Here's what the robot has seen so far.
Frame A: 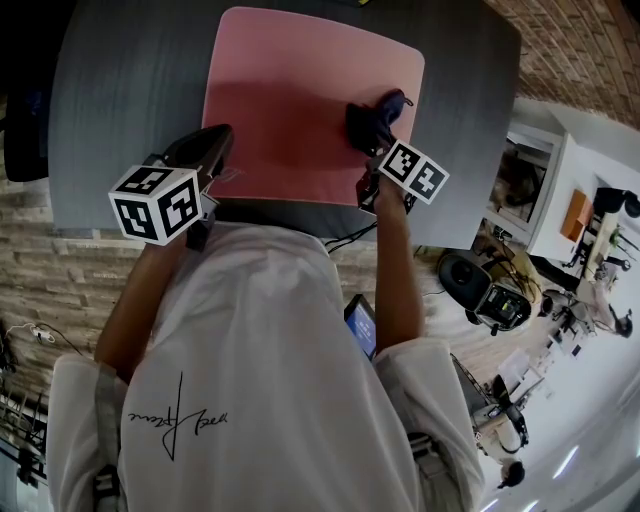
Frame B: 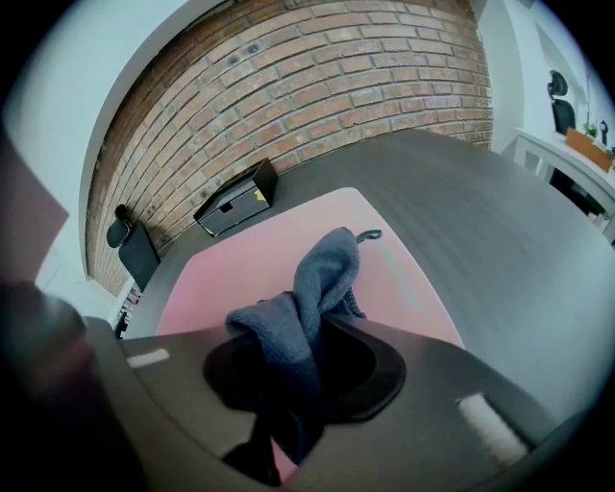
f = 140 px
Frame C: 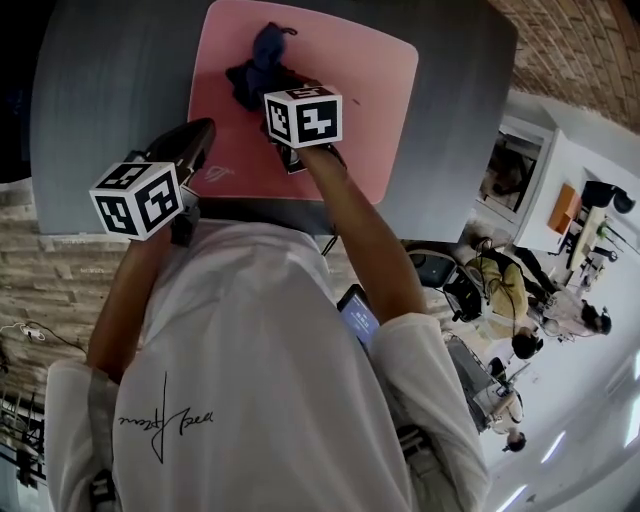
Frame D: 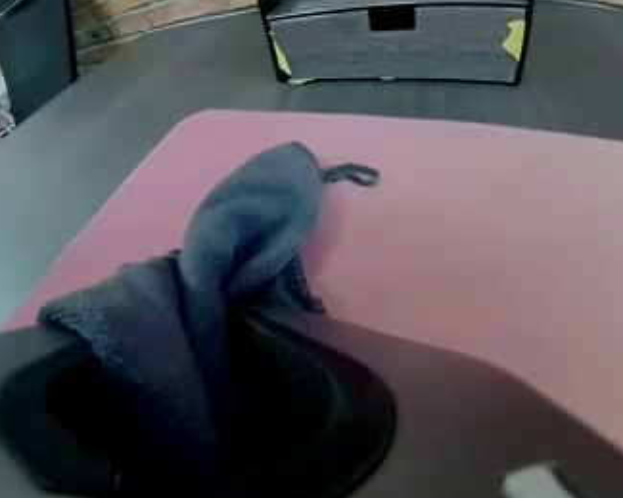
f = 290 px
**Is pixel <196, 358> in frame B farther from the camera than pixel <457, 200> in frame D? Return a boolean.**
false

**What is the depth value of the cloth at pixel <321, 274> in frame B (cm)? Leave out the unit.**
11.6

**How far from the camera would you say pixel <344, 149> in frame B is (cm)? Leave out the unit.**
44.3

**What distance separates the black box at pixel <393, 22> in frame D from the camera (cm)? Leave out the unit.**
17.4

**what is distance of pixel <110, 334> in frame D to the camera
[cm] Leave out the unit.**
6.8

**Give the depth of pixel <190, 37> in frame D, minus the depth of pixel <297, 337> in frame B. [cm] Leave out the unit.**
28.5

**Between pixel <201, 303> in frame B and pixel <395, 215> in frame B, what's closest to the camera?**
pixel <395, 215> in frame B

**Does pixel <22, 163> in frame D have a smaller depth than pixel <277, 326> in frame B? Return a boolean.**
false

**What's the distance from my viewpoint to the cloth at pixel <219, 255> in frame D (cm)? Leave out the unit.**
10.4

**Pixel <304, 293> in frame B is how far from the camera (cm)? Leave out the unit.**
10.3

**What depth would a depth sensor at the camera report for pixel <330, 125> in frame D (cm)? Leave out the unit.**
19.2

